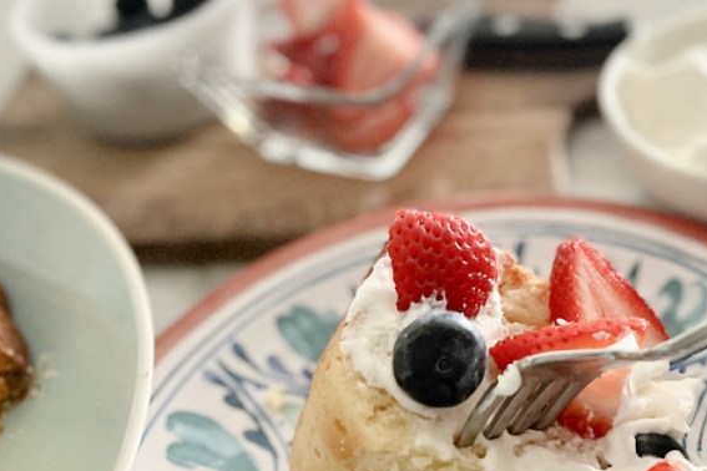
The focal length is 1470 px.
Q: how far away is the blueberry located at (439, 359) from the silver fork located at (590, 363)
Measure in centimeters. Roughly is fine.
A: 3 cm.
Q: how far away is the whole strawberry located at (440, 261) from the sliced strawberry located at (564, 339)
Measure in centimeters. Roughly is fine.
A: 3 cm.
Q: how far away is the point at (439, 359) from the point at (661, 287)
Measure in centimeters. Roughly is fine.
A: 10 cm.
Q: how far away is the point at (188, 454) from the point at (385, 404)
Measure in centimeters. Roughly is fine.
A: 6 cm.
